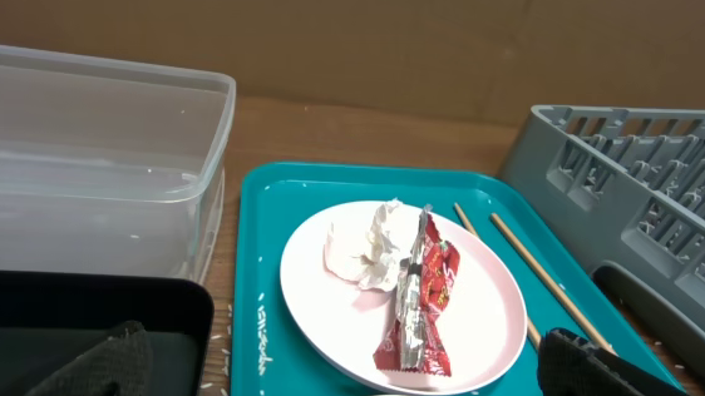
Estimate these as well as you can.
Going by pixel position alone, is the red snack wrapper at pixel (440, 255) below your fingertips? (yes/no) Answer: No.
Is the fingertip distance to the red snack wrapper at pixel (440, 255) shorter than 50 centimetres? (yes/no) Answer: Yes.
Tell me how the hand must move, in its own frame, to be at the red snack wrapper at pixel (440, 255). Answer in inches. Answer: Right by 3.0 inches; down by 4.5 inches; forward by 8.2 inches.
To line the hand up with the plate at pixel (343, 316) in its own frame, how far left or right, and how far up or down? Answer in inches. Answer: Left by 0.1 inches; down by 5.1 inches.
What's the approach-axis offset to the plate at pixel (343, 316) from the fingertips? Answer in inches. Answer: Approximately 6.0 inches.
